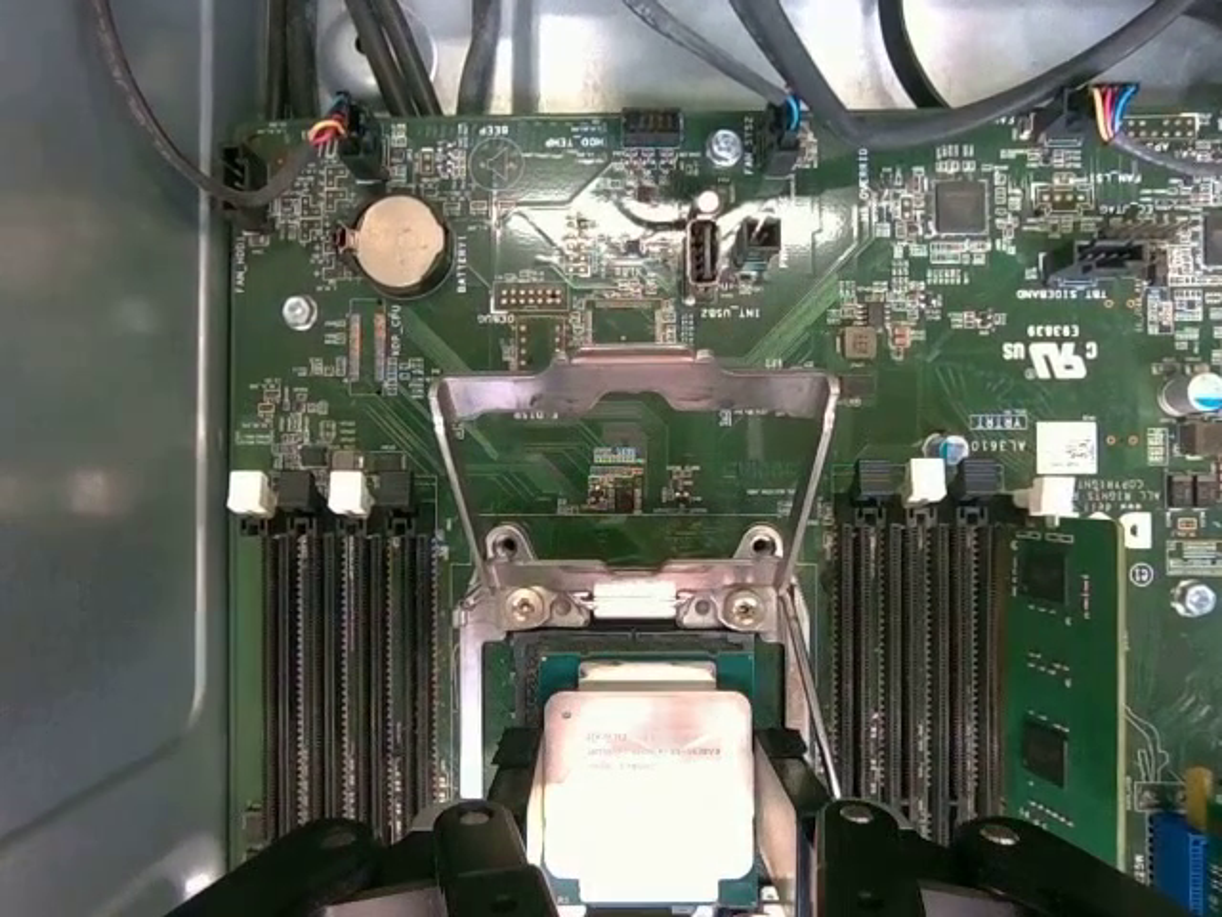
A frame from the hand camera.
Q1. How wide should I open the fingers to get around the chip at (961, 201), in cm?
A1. That'd be about 1.1 centimetres.

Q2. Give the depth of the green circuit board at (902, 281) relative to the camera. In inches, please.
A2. Estimated at 6.5 inches.

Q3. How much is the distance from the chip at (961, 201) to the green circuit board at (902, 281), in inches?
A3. Looks like 0.9 inches.

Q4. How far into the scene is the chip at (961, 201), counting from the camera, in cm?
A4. 16.5 centimetres.

